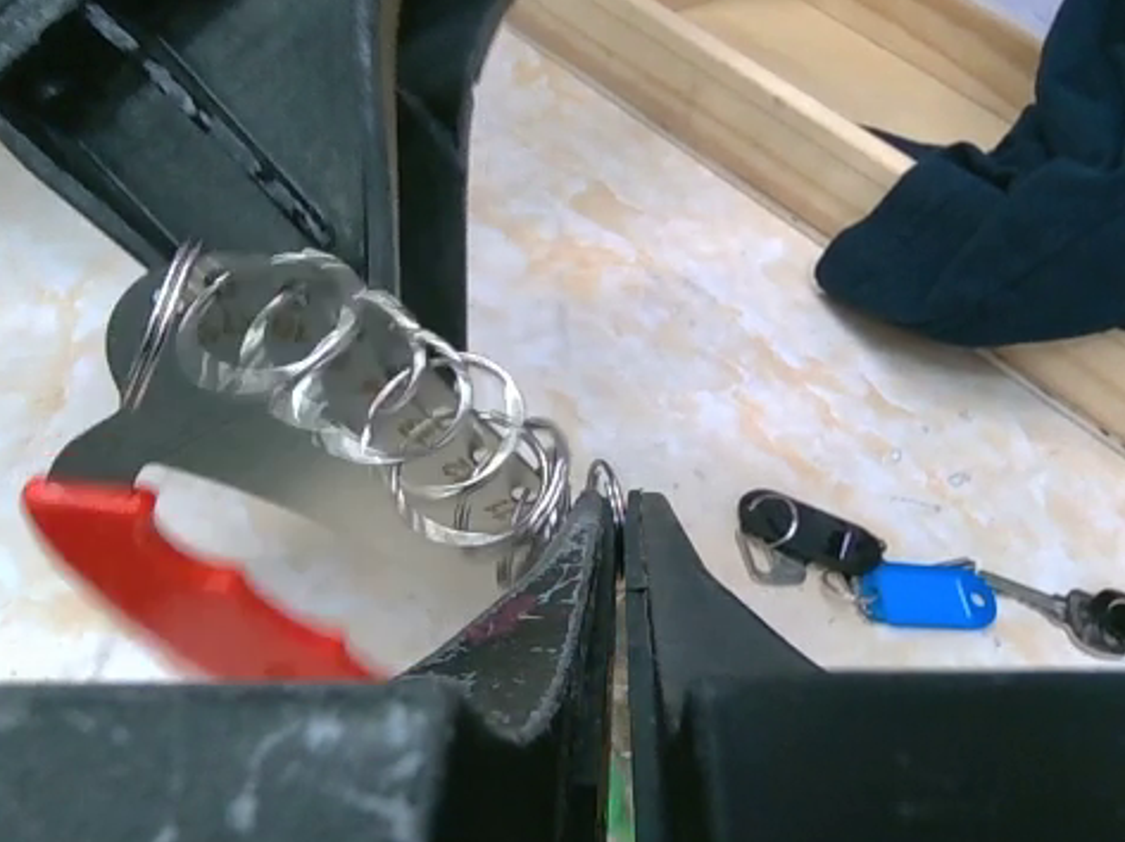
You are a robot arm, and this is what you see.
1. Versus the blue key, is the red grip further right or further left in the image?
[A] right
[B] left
B
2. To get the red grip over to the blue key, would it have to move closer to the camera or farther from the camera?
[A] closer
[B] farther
B
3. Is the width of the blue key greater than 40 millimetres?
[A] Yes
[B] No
B
